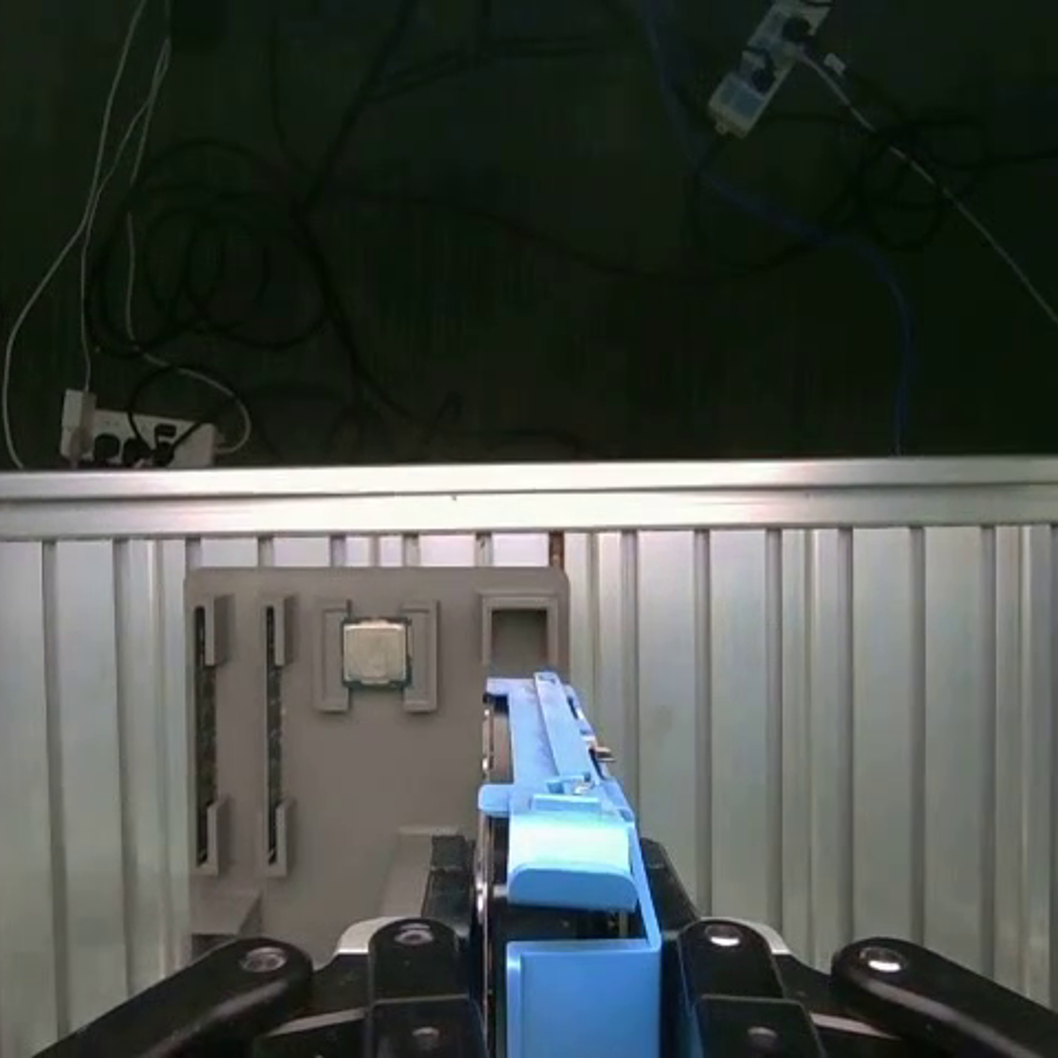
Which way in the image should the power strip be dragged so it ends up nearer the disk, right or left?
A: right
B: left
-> A: right
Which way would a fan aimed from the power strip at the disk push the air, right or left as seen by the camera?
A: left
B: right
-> B: right
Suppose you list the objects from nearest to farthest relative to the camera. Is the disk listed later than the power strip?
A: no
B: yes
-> A: no
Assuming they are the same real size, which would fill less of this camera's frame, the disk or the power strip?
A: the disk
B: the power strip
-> B: the power strip
